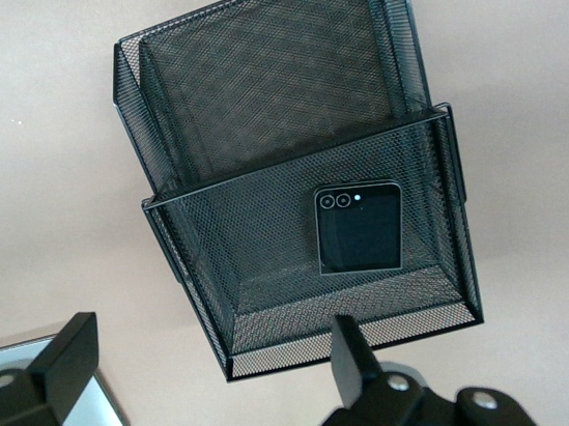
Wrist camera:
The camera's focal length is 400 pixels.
In this picture, the square black phone is left of the gripper or right? Answer in JSON.
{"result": "right"}
Along the gripper's own up/down axis, how far is the square black phone from the gripper's pointing line? (Unit: centimeters) Answer in JSON. Positive means up.
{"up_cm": 0.9}
Project the fingertip-to-square black phone vector onto the approach axis: how long is it? (Unit: centimeters) Answer in JSON.
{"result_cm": 17.3}
